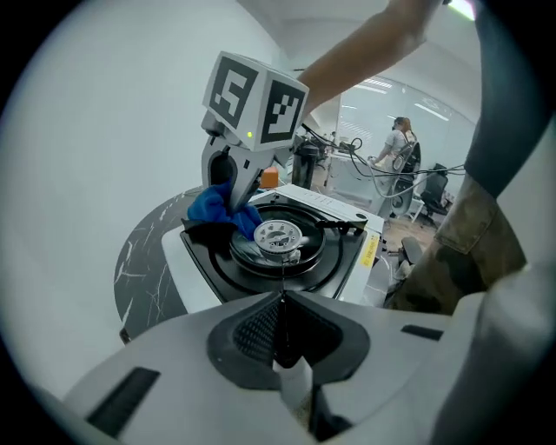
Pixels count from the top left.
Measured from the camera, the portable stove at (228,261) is 13.9 cm away.
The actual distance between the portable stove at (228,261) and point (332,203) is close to 22.9 cm.
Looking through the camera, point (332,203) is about 26.9 cm away.
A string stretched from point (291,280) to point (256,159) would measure 13.5 cm.
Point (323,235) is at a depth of 17.4 cm.
